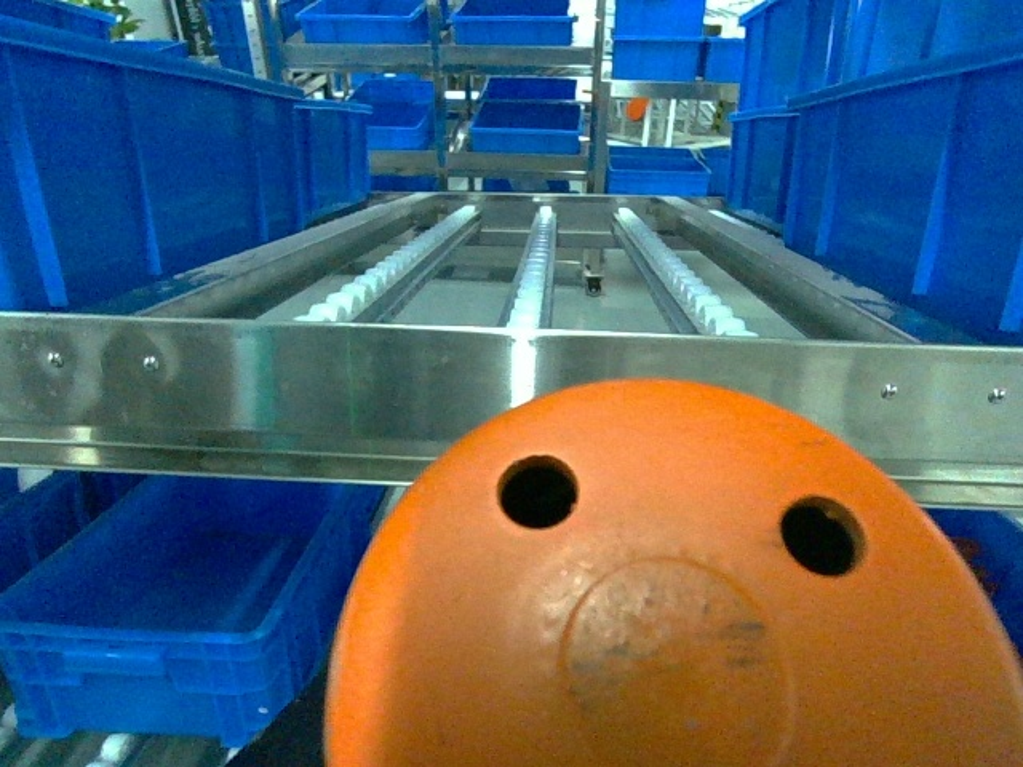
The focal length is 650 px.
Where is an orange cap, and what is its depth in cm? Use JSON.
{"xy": [672, 608], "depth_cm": 6.4}
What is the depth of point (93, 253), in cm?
42.8
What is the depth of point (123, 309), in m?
0.385
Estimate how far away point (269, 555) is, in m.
1.095
